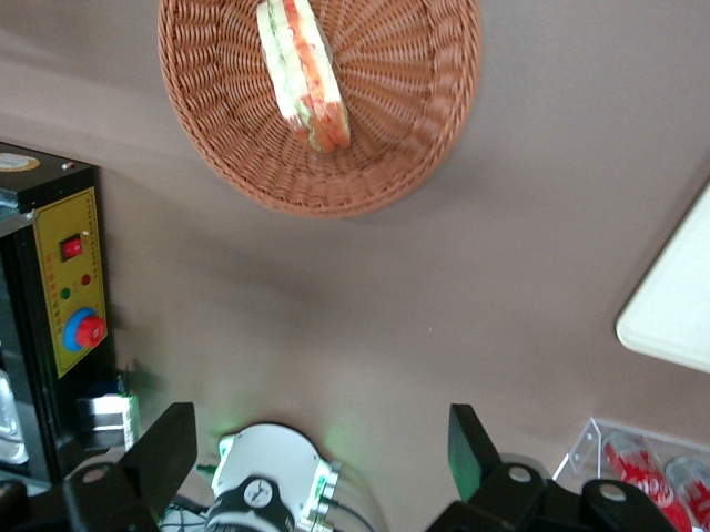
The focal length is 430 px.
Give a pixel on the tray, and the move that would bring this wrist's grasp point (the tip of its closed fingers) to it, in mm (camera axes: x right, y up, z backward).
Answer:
(670, 310), offset (382, 6, -342)

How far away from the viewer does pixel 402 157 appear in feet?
1.452

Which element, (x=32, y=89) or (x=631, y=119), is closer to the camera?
(x=631, y=119)

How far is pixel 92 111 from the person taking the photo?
49.5 centimetres

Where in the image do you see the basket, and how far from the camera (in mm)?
(434, 122), 419 mm

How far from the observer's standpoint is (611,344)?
540 millimetres

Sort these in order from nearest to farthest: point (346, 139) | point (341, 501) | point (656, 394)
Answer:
1. point (346, 139)
2. point (656, 394)
3. point (341, 501)

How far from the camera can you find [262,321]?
0.599 metres

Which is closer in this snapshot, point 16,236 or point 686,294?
point 16,236

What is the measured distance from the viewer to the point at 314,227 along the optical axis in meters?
0.524

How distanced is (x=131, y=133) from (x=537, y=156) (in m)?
0.459

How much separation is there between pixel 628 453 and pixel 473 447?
590mm

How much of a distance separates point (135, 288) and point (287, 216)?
0.259 m

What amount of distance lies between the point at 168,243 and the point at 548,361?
1.719 ft

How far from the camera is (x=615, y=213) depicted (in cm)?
46.6

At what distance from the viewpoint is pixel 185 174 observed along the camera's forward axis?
1.689ft

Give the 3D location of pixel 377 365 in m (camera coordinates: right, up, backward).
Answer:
(0.028, -0.131, -0.606)

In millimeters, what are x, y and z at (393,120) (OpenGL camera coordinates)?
(36, 157, -443)

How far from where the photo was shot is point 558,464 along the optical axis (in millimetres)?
645
